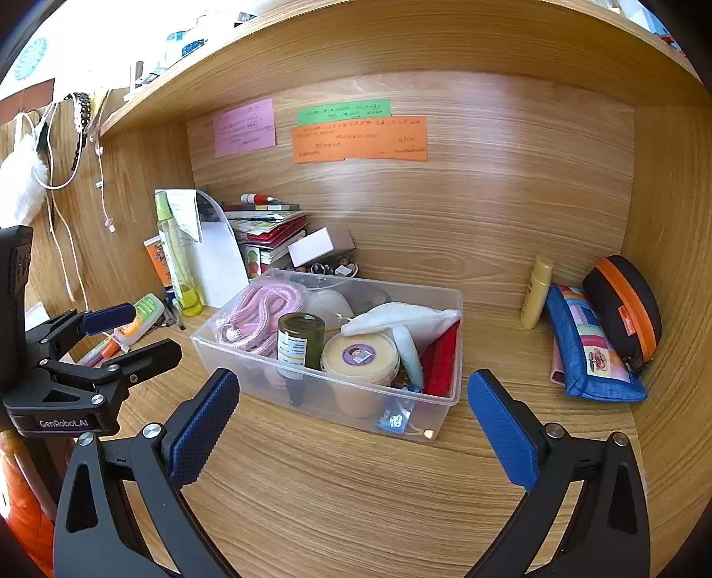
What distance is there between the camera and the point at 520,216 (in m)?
0.31

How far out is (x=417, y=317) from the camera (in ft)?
0.79

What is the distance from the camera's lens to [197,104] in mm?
296

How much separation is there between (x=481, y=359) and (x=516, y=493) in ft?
0.57

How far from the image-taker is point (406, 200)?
1.209ft

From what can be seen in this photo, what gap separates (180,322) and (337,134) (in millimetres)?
392

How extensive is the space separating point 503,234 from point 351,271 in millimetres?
225

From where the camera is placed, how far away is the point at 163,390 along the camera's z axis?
0.912 ft

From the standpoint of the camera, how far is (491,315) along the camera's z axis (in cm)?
37.4

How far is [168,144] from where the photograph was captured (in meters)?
0.40

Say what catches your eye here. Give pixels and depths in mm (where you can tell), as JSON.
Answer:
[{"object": "cream tub", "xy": [361, 360], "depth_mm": 229}, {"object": "white cloth", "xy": [401, 318], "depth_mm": 242}, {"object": "blue pouch", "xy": [588, 347]}, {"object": "black case", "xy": [623, 307]}, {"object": "clear plastic bin", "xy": [452, 311]}, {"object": "tall yellow spray bottle", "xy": [178, 258], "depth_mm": 379}]

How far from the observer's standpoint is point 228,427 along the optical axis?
0.786 feet

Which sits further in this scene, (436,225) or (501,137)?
(436,225)

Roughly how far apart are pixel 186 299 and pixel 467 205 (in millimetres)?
462

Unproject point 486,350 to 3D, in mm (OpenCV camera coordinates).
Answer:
(171, 68, 314)

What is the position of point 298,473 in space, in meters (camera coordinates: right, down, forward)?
(-0.045, 0.154, 0.200)

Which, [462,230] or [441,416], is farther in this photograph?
[462,230]
